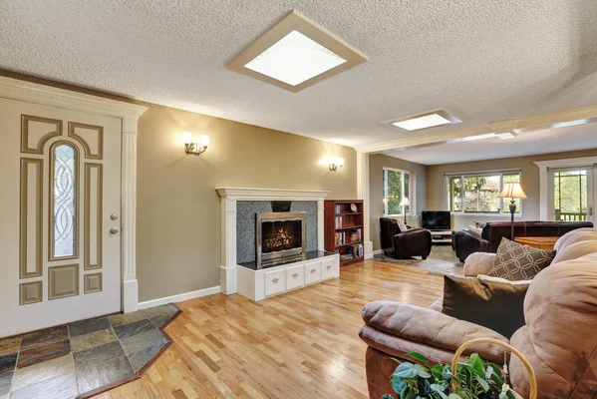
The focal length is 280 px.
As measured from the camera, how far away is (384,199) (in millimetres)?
7055

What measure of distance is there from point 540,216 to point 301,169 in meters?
6.23

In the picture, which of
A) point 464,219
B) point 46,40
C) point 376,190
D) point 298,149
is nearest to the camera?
point 46,40

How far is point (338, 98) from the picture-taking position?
10.1 feet

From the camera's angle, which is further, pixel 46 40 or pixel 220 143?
pixel 220 143

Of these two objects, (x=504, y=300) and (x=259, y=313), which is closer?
(x=504, y=300)

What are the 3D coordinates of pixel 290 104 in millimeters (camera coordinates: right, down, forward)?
(-91, -1093, 3264)

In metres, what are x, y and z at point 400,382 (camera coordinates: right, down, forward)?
(0.26, 0.47, 0.72)

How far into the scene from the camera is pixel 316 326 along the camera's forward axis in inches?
105

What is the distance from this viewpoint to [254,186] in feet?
13.5

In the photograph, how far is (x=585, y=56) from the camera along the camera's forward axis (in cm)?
217

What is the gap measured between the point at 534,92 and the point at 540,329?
2.99m

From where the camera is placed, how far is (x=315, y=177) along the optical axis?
5062 millimetres

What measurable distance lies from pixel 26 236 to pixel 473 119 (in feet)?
16.9

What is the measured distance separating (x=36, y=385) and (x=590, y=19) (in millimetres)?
4176

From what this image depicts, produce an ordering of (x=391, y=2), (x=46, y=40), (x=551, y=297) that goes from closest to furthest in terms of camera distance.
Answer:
(x=551, y=297), (x=391, y=2), (x=46, y=40)

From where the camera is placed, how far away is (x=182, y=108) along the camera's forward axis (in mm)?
3393

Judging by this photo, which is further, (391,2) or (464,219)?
(464,219)

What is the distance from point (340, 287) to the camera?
12.8 feet

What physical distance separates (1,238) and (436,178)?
9.34m

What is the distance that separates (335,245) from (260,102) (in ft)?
9.61

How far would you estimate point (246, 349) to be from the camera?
7.43ft

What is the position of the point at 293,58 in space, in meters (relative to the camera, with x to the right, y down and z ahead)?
(-0.04, -1.13, 2.27)
